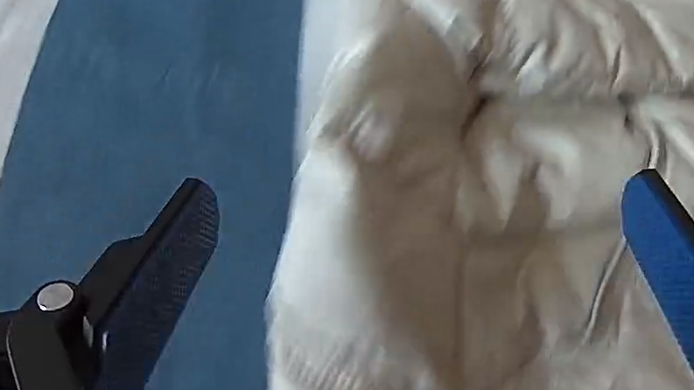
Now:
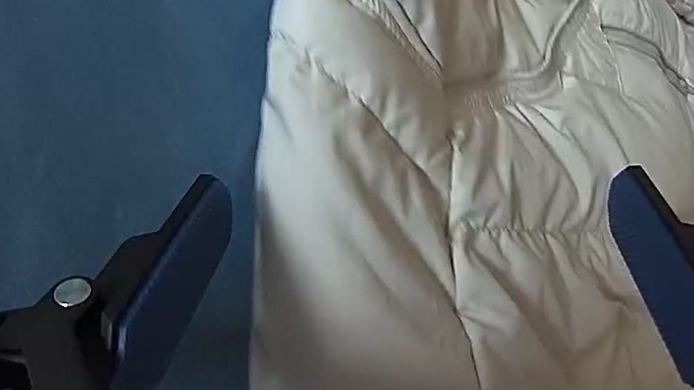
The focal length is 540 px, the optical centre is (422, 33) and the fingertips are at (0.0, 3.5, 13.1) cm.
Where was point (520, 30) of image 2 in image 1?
[560, 294]
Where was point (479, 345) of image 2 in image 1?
out of view
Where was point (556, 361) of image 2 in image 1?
out of view
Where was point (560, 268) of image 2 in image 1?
out of view
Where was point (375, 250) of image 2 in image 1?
out of view
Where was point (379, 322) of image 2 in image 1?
out of view
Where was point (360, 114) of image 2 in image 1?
out of view
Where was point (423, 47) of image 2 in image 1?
out of view
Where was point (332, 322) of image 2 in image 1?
out of view
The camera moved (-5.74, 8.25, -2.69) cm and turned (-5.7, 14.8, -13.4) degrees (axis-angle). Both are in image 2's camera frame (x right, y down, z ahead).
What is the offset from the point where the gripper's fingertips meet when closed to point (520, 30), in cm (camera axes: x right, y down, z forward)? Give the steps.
Match in image 1: (560, 294)
Lens distortion: too large to triangulate
Depth by eye ≈ 21.1 cm
Right of the camera = (x - centre x) × depth / focal length = (520 - 422) × 21.1 / 540 = 3.8 cm
Down from the camera = (y - centre y) × depth / focal length = (30 - 33) × 21.1 / 540 = -0.1 cm
Offset = (right, down, depth) - fingertips = (3.8, -0.1, 21.1) - (0.0, 3.5, 13.1) = (3.8, -3.6, 8.0) cm
Is that point where the fingertips would close? no
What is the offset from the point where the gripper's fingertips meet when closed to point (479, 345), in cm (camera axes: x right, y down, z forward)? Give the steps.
Match in image 1: out of view, so can't triangulate
Depth by eye ≈ 12.6 cm
Right of the camera ≈ 1.5 cm
Down from the camera ≈ 8.3 cm
Offset = (right, down, depth) - fingertips = (1.5, 8.3, 12.6) - (0.0, 3.5, 13.1) = (1.5, 4.8, -0.5) cm
Is that point where the fingertips would close? no
